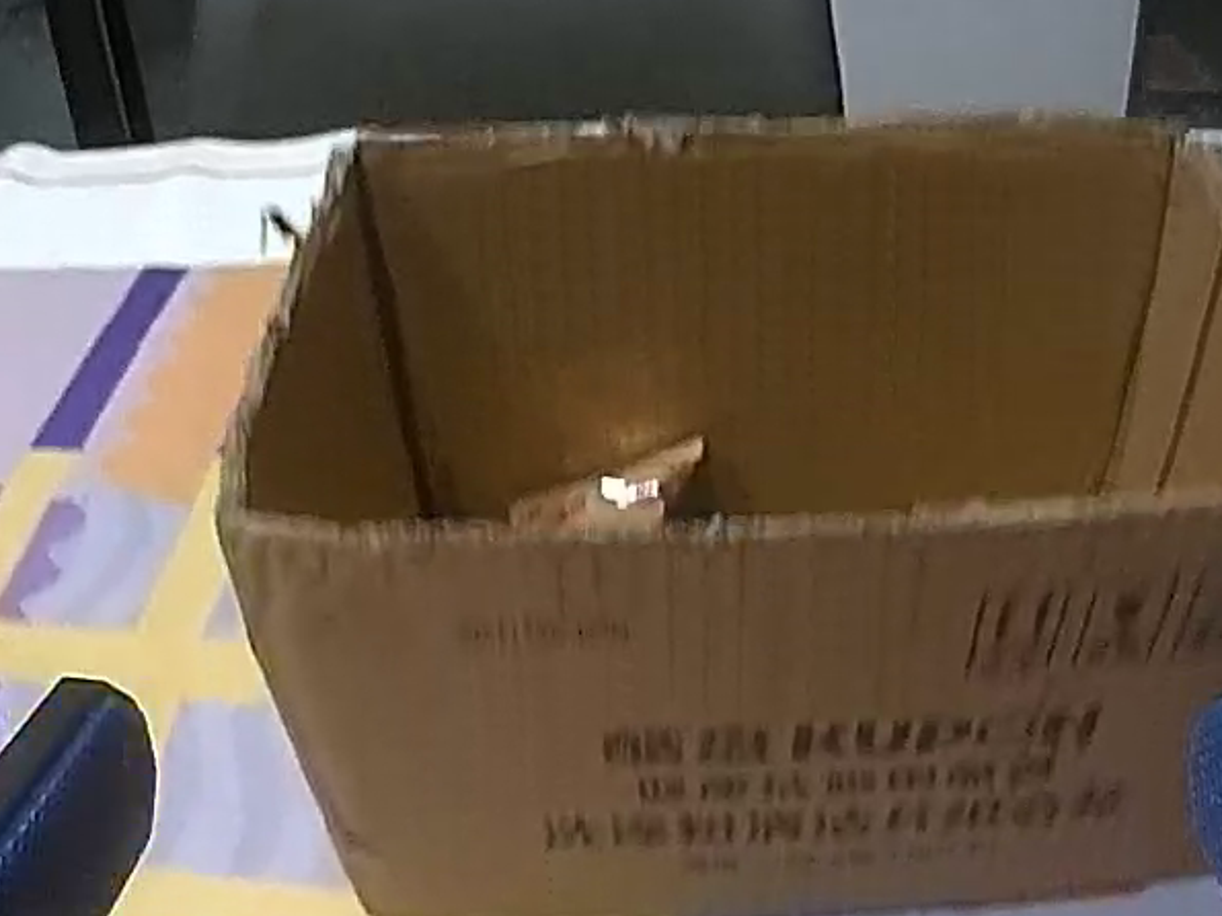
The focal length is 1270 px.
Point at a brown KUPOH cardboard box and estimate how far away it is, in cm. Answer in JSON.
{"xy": [1056, 459], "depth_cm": 39.1}
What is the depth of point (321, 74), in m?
0.696
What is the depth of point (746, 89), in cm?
68.8
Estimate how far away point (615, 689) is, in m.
0.232
